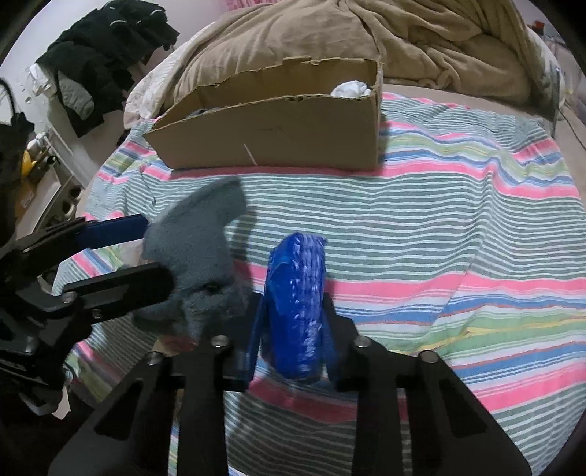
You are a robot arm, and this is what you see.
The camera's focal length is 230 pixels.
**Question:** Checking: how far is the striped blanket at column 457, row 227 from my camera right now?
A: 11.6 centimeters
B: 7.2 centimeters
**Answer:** A

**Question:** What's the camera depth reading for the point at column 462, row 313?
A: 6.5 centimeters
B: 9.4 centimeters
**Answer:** B

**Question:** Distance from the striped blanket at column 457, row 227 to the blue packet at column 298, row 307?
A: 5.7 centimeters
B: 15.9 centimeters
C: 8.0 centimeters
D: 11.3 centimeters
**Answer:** D

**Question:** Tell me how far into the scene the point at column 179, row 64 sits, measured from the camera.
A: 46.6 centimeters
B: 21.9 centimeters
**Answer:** A

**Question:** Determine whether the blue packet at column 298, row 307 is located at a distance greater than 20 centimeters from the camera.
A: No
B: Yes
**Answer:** A

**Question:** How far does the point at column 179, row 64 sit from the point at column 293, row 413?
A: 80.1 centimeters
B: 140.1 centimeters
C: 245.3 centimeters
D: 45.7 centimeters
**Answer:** A

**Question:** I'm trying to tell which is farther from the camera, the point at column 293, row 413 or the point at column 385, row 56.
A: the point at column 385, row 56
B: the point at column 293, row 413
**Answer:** A

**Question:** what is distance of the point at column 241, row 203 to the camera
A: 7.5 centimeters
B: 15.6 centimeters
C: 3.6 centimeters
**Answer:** B

